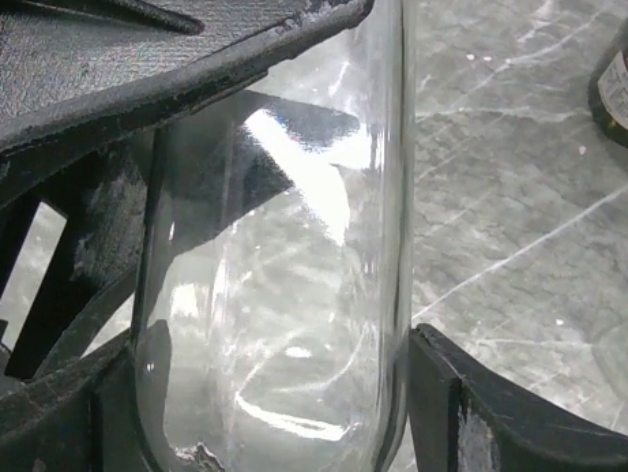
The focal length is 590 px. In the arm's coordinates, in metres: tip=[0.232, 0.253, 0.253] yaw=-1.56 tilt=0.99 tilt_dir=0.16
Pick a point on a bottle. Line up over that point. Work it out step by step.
Bottle: pixel (279, 318)
Spot straight below the gripper: (287, 334)
Error right in the picture ≈ 0.005 m
Error up in the picture ≈ 0.004 m
Picture right, in the arm's axes = (cos(yaw), sin(yaw)) = (cos(-1.56), sin(-1.56)) = (0.011, -1.000)
Picture up, in the arm's axes = (-sin(yaw), cos(yaw)) = (1.000, 0.011)
Move = error right * picture right + error up * picture up = 0.005 * (0.011, -1.000) + 0.004 * (1.000, 0.011) = (0.004, -0.005) m
New position = tip + move = (0.232, 0.253) + (0.004, -0.005) = (0.236, 0.248) m
Distance to move = sqrt(0.004^2 + (-0.005)^2) = 0.006 m
Lined up before moving (within 0.02 m)? 0.006 < 0.02, so yes
